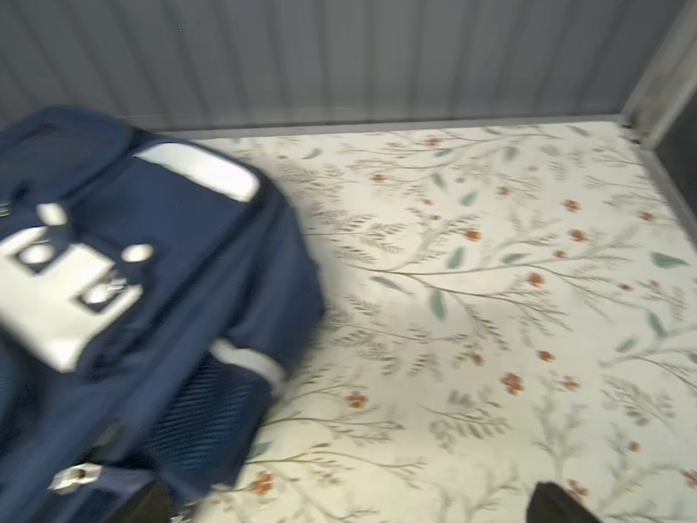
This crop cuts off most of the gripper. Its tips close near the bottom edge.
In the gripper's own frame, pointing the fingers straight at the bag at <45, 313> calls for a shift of 7 in to the left and 1 in down.
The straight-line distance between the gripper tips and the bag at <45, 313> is 9 in.
